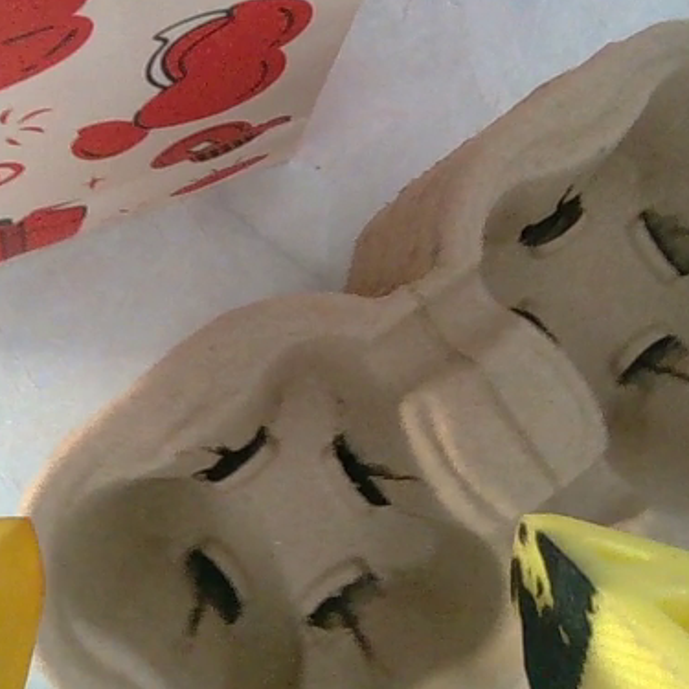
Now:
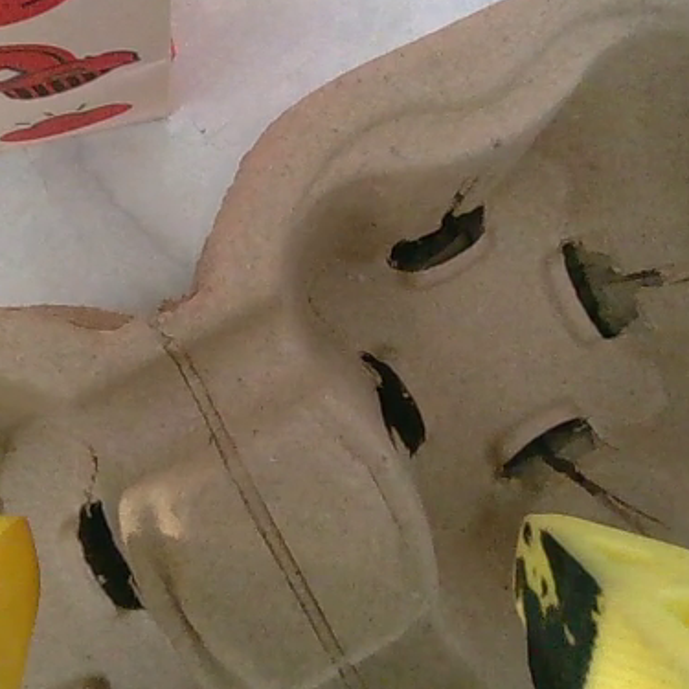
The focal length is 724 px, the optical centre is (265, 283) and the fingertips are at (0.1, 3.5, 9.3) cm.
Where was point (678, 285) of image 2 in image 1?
out of view
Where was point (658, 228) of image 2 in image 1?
out of view
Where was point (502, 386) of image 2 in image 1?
[612, 319]
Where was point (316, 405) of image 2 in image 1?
[515, 327]
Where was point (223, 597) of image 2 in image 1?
[478, 452]
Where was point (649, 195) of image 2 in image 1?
out of view
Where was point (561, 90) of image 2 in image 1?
[637, 111]
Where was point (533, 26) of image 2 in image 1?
[615, 74]
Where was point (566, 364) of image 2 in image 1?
[656, 298]
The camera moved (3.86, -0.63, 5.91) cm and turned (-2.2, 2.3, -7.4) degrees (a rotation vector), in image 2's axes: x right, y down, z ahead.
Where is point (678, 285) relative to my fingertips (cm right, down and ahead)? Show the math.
In image 1: out of view, so can't triangulate
Depth by eye ≈ 12.7 cm
Right of the camera = (x - centre x) · depth / focal length = (678 - 265) · 12.7 / 724 = 7.2 cm
Down from the camera = (y - centre y) · depth / focal length = (285 - 283) · 12.7 / 724 = 0.0 cm
Offset = (right, down, depth) - fingertips = (7.2, 0.0, 12.7) - (0.1, 3.5, 9.3) = (7.1, -3.5, 3.4) cm
Is that point where the fingertips would close? no
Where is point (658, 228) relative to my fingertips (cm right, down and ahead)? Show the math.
In image 1: out of view, so can't triangulate
Depth by eye ≈ 12.6 cm
Right of the camera = (x - centre x) · depth / focal length = (658 - 265) · 12.6 / 724 = 6.8 cm
Down from the camera = (y - centre y) · depth / focal length = (228 - 283) · 12.6 / 724 = -1.0 cm
Offset = (right, down, depth) - fingertips = (6.8, -1.0, 12.6) - (0.1, 3.5, 9.3) = (6.7, -4.5, 3.3) cm
Is that point where the fingertips would close? no
